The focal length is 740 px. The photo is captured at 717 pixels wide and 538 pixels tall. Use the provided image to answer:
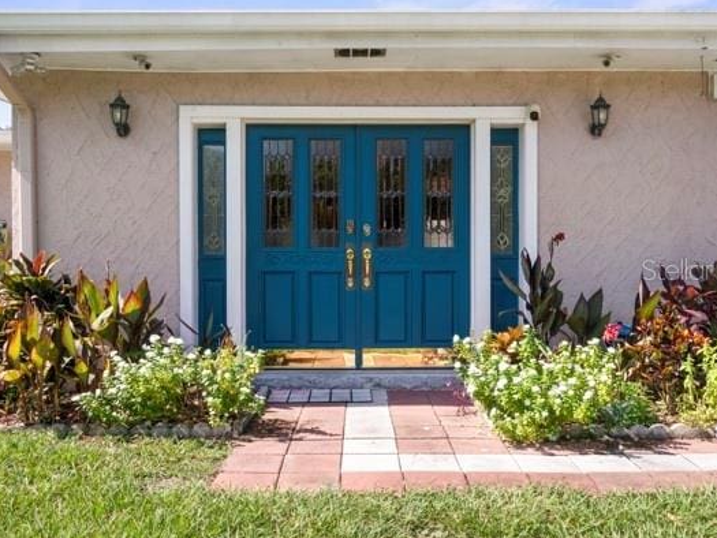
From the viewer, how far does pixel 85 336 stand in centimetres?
526

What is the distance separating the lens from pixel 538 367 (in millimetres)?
4868

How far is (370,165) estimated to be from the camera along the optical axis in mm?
6347

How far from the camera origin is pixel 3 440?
4420mm

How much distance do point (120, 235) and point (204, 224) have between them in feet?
2.28

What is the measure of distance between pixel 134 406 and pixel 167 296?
1715 millimetres

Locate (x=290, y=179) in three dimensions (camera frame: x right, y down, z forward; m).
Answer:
(-0.59, -0.77, 6.37)

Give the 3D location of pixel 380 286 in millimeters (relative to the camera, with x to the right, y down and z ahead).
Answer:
(190, 148, 6398)

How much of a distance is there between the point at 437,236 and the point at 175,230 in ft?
7.34

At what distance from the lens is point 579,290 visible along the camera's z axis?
20.7ft

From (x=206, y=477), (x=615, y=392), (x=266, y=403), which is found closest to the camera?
(x=206, y=477)

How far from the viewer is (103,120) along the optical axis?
6162 millimetres

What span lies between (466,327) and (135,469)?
131 inches

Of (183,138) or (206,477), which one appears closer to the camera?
(206,477)

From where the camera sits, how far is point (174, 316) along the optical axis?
6.27 metres

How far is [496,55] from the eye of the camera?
5.74 meters

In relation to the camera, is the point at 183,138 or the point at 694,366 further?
the point at 183,138

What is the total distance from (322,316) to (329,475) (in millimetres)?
2555

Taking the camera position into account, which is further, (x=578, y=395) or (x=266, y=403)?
(x=266, y=403)

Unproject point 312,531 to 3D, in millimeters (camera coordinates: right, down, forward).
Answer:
(-197, 1118, 3135)

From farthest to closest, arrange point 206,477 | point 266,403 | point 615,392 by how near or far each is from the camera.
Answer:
1. point 266,403
2. point 615,392
3. point 206,477

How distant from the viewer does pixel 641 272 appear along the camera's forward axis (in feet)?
20.7

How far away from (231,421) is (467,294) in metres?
2.53
